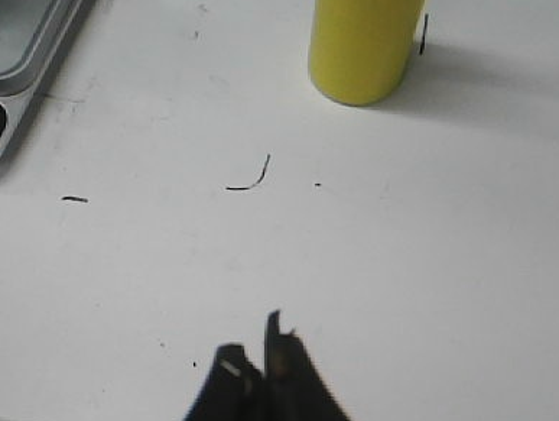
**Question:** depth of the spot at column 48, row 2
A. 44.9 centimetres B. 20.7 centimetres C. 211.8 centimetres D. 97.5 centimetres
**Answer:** A. 44.9 centimetres

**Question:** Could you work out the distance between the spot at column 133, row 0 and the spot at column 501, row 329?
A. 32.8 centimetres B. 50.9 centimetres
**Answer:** A. 32.8 centimetres

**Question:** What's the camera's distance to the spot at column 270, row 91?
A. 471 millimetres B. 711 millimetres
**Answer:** A. 471 millimetres

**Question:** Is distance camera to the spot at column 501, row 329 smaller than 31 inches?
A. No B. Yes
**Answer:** B. Yes

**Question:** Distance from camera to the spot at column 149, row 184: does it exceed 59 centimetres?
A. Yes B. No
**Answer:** B. No

